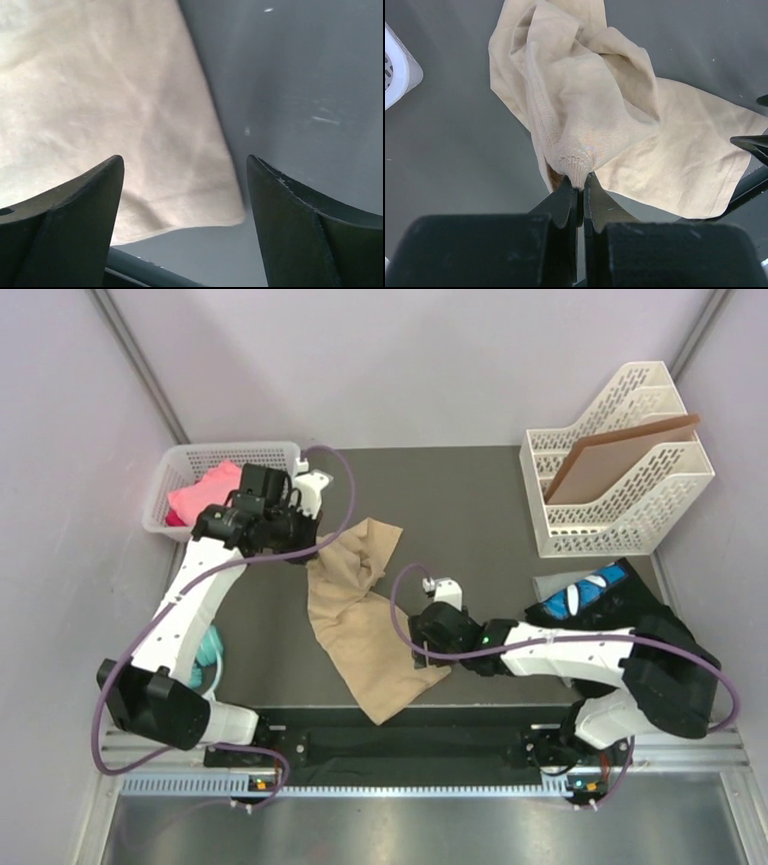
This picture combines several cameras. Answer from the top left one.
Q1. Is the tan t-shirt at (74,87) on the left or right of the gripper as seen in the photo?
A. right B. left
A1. B

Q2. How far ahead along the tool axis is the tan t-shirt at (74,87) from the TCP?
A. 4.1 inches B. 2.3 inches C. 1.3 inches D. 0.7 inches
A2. B

